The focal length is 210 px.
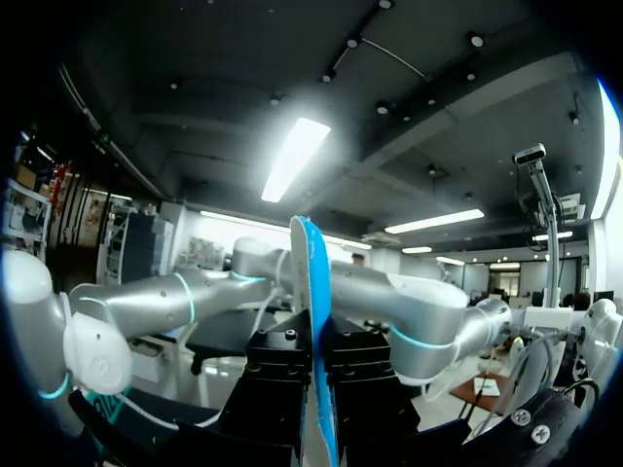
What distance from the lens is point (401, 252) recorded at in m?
5.449

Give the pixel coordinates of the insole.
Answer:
[308, 282]

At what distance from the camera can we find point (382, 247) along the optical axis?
5.425 metres

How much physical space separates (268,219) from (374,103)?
3.798 meters

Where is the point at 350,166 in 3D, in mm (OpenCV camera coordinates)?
(455, -1000, 2701)

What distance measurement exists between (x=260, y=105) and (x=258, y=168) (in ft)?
5.290

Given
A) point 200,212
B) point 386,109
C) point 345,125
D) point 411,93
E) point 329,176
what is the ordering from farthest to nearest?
point 200,212, point 329,176, point 345,125, point 386,109, point 411,93

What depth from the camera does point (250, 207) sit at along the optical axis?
4.960 m

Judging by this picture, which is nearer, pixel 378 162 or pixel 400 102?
pixel 400 102

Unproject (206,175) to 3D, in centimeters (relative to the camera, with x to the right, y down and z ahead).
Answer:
(-257.8, -147.8, 412.2)

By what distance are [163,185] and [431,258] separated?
24.426ft

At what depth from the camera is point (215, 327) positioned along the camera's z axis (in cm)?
138.7

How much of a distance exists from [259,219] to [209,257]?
161.0 centimetres

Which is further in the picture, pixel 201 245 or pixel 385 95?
pixel 201 245

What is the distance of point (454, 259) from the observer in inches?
201.57

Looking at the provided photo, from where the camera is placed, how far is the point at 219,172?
394.7 centimetres

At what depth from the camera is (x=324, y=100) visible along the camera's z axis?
1969 millimetres

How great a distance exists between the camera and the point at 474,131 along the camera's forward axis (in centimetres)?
166.4
